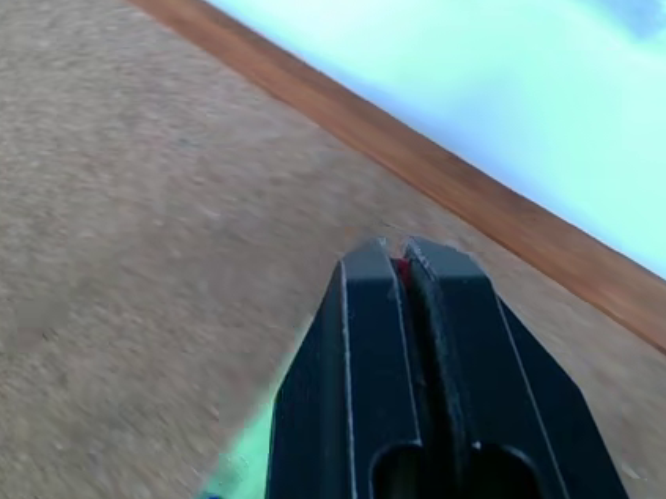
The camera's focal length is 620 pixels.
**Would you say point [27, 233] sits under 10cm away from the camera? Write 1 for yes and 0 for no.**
0

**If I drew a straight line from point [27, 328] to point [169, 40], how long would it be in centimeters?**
about 12.1cm

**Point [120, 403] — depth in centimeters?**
about 15.8cm

